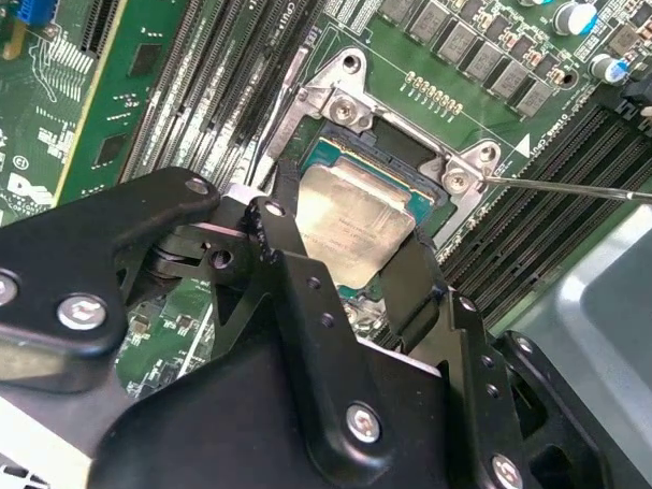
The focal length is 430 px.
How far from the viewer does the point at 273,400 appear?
66mm

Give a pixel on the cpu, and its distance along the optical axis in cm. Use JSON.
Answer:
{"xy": [353, 206], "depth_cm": 14.0}

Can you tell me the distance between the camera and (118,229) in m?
0.08

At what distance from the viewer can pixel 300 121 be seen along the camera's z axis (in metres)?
0.14

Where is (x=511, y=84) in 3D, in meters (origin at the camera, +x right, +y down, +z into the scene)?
(0.056, -0.049, 0.129)

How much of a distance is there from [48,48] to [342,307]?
0.405ft

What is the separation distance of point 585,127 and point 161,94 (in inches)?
5.47

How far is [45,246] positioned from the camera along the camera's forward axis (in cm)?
6.6

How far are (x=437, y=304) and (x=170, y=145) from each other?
3.95 inches

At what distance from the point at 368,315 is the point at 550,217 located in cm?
8.0

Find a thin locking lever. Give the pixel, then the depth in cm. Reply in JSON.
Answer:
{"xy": [569, 186], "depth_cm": 11.9}

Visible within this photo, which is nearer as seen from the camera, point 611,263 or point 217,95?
point 217,95

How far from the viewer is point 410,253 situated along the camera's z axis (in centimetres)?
14.4

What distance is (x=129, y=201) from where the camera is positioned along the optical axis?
86 millimetres

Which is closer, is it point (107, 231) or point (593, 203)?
point (107, 231)

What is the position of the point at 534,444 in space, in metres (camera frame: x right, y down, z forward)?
(0.045, 0.044, 0.093)

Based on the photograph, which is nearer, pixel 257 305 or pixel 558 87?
pixel 257 305

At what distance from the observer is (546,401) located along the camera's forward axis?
99mm

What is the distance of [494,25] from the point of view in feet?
0.41
